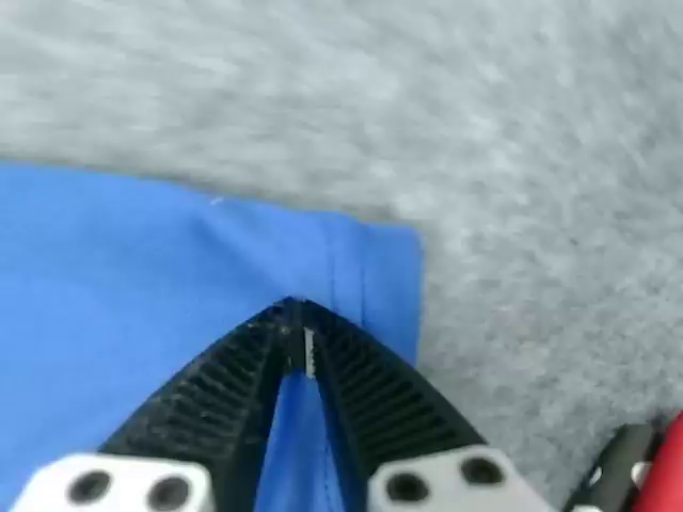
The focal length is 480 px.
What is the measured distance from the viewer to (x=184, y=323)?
0.12 metres

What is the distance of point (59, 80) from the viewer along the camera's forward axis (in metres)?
0.11

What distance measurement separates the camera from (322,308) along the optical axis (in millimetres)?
121

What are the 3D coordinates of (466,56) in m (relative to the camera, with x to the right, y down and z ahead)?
(0.031, -0.046, 0.115)

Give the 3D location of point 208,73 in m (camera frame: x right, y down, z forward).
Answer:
(-0.029, -0.040, 0.111)

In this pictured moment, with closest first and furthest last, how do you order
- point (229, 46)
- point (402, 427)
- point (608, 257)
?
1. point (402, 427)
2. point (229, 46)
3. point (608, 257)

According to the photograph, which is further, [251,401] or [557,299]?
[557,299]

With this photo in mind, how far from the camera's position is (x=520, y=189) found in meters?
0.12

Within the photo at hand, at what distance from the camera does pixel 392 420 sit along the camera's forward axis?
9.1cm

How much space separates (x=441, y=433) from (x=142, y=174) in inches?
3.41

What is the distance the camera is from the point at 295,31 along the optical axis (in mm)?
111

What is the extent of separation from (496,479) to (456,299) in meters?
0.06

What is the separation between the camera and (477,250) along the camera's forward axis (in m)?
0.13

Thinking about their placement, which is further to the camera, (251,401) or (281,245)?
(281,245)

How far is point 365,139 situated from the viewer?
11.8 cm

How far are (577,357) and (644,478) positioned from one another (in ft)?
0.12

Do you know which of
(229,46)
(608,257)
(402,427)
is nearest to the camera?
(402,427)

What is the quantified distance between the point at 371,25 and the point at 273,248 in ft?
0.18

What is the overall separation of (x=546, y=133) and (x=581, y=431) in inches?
3.45

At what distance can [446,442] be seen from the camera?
0.09 m

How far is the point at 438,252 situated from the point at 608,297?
50mm

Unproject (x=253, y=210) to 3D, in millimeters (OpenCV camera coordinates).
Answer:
(-20, -9, 116)
